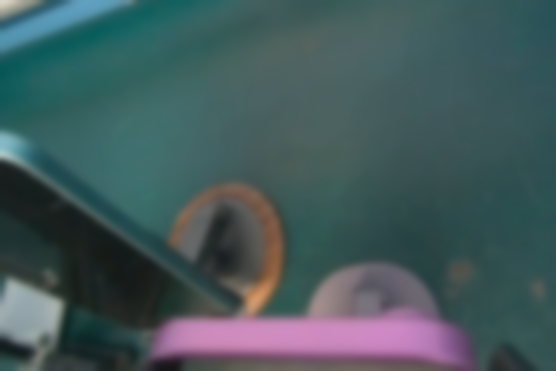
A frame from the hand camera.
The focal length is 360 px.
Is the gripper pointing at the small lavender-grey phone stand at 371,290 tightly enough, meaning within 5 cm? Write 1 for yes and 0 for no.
0

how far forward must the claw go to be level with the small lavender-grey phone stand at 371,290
The fingertips would draw level with the small lavender-grey phone stand at 371,290 after a forward move of 10.2 cm.

